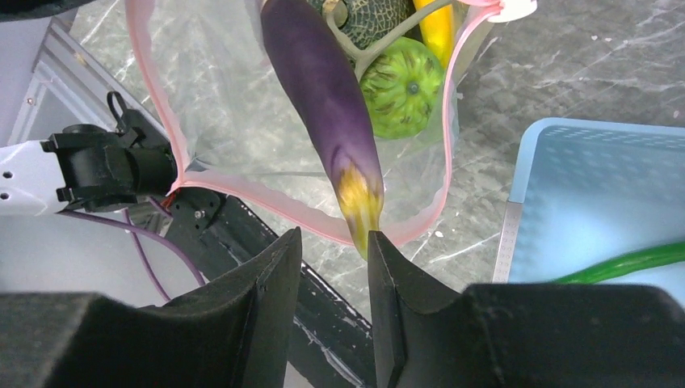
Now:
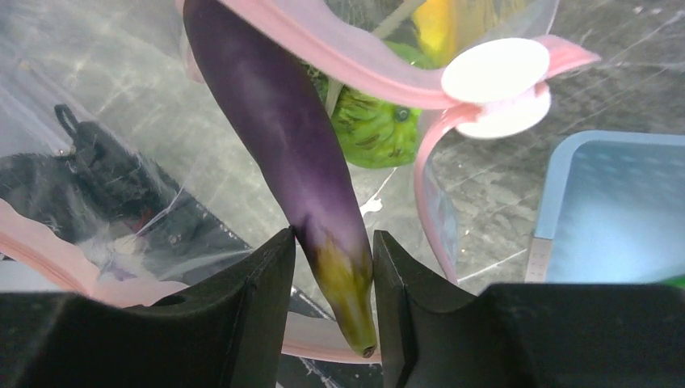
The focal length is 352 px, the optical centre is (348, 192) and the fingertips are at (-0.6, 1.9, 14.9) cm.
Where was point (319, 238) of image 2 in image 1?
[344, 162]
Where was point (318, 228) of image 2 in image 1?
[345, 155]
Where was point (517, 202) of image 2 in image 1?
[499, 188]
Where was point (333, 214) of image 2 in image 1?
[357, 147]
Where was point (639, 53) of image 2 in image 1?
[596, 71]
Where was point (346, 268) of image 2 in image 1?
[363, 186]
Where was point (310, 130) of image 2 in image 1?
[348, 89]
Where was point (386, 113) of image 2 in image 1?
[401, 85]
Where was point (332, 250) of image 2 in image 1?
[353, 172]
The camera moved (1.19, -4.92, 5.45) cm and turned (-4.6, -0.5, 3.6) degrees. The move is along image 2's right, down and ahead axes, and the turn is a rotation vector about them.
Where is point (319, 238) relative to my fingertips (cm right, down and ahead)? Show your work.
In image 1: (344, 162)
Lens distortion: small
Without the rotation = (344, 162) rotated by (4.6, 0.5, -3.6) degrees = (344, 134)
Parallax in y = 134 - 238 = -104 px
Pixels from centre = 134 - 192 = -58 px
Depth = (focal length * move down - pixels from centre * move ahead) / parallax = (352 * (-4.92) - (-58) * 5.45) / (-104) = (-1731.84 - (-316.1)) / (-104) = -1415.74 / (-104) = 13.6 cm
Right of the camera = (x - centre x) * depth / focal length = (319 - 348) * 13.6 / 352 = -1.1 cm
Down from the camera = (y - centre y) * depth / focal length = (238 - 192) * 13.6 / 352 = 1.8 cm
From the fingertips = (right, down, depth) - fingertips = (-1.1, 1.8, 13.6) - (-0.6, 1.9, 14.9) = (-0.5, -0.1, -1.3) cm
Would the fingertips close on that exact spot? maybe
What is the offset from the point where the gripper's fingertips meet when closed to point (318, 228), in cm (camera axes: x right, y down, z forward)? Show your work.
In image 1: (345, 155)
Lens distortion: small
Without the rotation = (345, 155) rotated by (4.6, 0.5, -3.6) degrees = (345, 126)
Parallax in y = 126 - 228 = -102 px
Pixels from centre = 126 - 192 = -66 px
Depth = (focal length * move down - pixels from centre * move ahead) / parallax = (352 * (-4.92) - (-66) * 5.45) / (-102) = (-1731.84 - (-359.7)) / (-102) = -1372.14 / (-102) = 13.5 cm
Right of the camera = (x - centre x) * depth / focal length = (318 - 348) * 13.5 / 352 = -1.2 cm
Down from the camera = (y - centre y) * depth / focal length = (228 - 192) * 13.5 / 352 = 1.4 cm
From the fingertips = (right, down, depth) - fingertips = (-1.2, 1.4, 13.5) - (-0.6, 1.9, 14.9) = (-0.6, -0.5, -1.4) cm
Would the fingertips close on that exact spot? maybe
